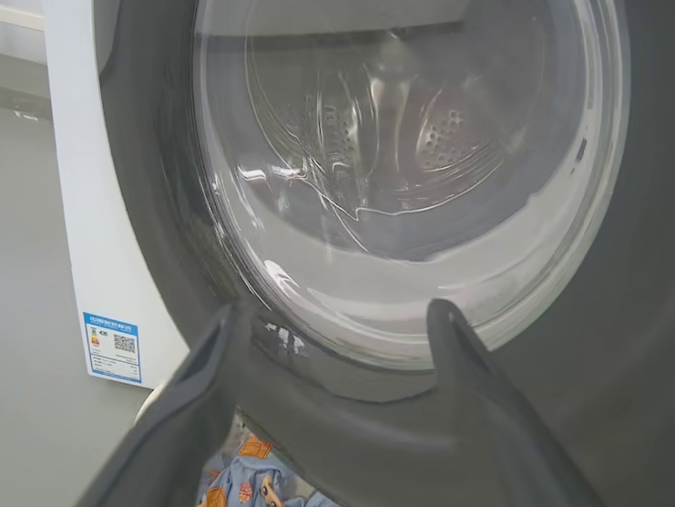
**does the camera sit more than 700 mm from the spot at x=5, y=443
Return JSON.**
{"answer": false}

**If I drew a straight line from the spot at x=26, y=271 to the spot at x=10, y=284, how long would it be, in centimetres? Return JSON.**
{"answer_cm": 3.7}

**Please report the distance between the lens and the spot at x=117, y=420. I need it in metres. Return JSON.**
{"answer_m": 0.573}

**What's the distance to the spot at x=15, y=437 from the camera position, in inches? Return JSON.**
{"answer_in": 20.8}

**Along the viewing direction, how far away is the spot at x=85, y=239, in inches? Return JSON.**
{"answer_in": 18.7}

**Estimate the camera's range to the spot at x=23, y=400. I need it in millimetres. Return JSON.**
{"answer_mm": 566}

